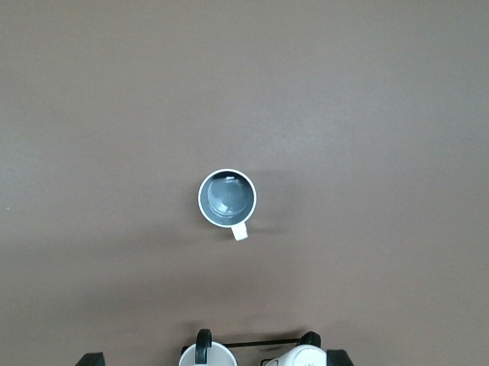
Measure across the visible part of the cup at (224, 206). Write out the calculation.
Physical span: about 9.1 cm
Edge pixels: (219, 226), (235, 170)
Span in the image = sqrt((235 - 219)^2 + (226 - 170)^2) = 58 px
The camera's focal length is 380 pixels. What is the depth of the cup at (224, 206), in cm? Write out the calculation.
Depth = focal length * physical span / span in the image = 380 * 9.1 / 58 = 59.6 cm
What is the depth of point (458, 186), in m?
0.611
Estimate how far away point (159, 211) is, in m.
0.626
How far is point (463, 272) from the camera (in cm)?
63.1
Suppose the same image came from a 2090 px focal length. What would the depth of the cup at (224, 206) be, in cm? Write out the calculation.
Depth = focal length * physical span / span in the image = 2090 * 9.1 / 58 = 327.9 cm
